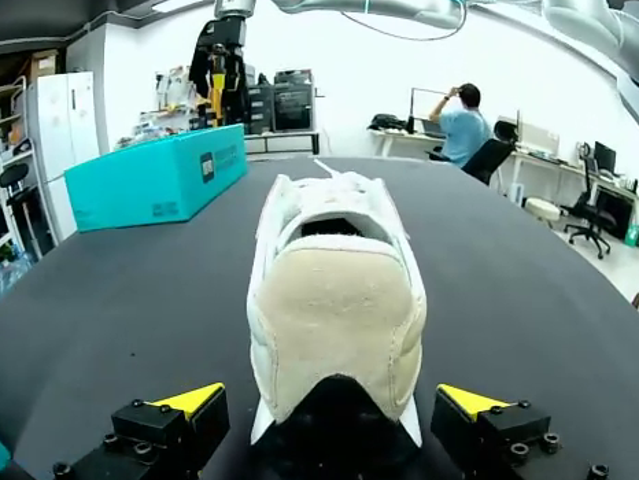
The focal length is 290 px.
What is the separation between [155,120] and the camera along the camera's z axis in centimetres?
289.8

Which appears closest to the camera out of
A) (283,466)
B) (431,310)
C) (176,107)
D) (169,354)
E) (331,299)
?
(331,299)

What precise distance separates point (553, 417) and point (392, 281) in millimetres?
172

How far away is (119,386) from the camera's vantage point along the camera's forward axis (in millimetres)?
156

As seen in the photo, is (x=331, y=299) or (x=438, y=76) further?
(x=438, y=76)

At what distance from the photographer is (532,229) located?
1.360ft

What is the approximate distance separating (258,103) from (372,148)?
1.296 metres

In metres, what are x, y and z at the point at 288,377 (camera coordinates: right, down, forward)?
(-0.010, 0.044, 0.086)

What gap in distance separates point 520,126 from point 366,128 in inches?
73.64

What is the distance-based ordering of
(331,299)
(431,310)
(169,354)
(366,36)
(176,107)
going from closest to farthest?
(331,299) → (169,354) → (431,310) → (366,36) → (176,107)

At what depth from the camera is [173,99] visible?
9.380 feet

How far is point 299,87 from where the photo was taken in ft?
8.123

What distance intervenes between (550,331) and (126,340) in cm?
38.2

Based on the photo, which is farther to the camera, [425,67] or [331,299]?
[425,67]

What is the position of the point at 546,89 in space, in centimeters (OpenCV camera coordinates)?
(280.9, -207.4, 247.9)

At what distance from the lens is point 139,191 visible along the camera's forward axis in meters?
0.426

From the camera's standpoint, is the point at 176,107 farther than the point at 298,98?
Yes

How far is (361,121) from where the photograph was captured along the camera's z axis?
291.4 cm

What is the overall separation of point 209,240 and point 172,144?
6.72 inches

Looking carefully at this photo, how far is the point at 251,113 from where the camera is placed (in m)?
2.568

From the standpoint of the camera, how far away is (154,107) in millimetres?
2884

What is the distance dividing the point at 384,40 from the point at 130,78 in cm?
290.4

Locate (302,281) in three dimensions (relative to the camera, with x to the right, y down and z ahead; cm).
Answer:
(-0.5, 1.2, 8.5)
